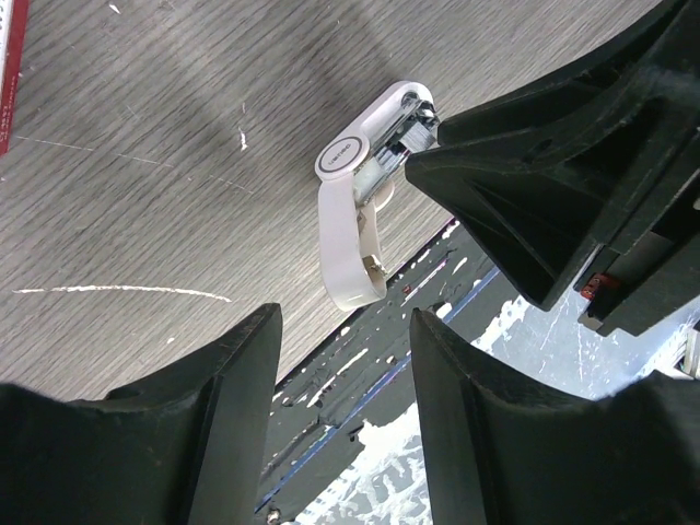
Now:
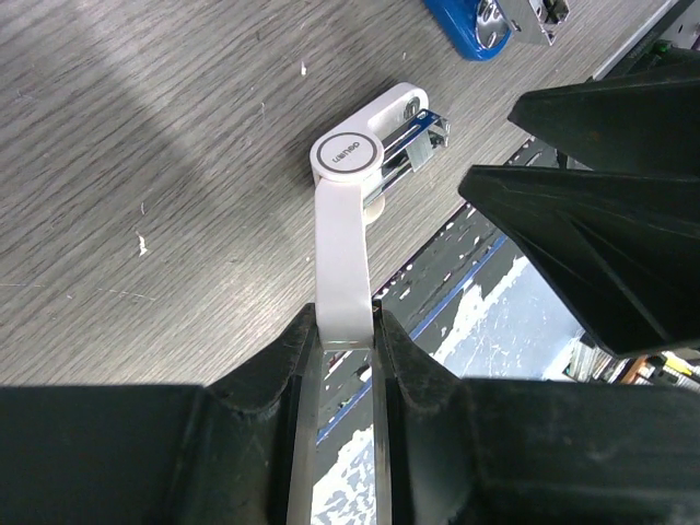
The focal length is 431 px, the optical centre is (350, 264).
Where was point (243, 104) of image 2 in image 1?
[322, 21]
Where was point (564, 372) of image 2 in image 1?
[676, 365]
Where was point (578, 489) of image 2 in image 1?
on the gripper
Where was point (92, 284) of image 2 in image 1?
[206, 171]
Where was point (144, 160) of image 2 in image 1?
[245, 65]
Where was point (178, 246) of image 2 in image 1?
[271, 146]
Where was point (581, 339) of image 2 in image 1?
[695, 327]
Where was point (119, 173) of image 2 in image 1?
[227, 74]
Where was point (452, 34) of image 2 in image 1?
out of view
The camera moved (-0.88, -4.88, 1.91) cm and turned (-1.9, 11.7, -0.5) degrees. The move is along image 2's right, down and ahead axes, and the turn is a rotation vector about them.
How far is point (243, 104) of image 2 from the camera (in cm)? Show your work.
Same point in image 1: (322, 21)
Lens distortion: small
With the camera's turn undone = (322, 21) rotated by (1.9, -11.7, 0.5) degrees = (232, -8)
Shift in y = -8 − 104 = -112 px
Pixels from centre = -8 − 264 = -272 px
Depth = (focal length × move down − pixels from centre × move ahead) / shift = (431 × (-4.88) − (-272) × 1.91) / (-112) = (-2103.28 − (-519.52)) / (-112) = -1583.76 / (-112) = 14.1 cm
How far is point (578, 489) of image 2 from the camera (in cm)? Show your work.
Same point in image 1: it moves with the camera, so can't triangulate
Estimated depth ≈ 3.0 cm
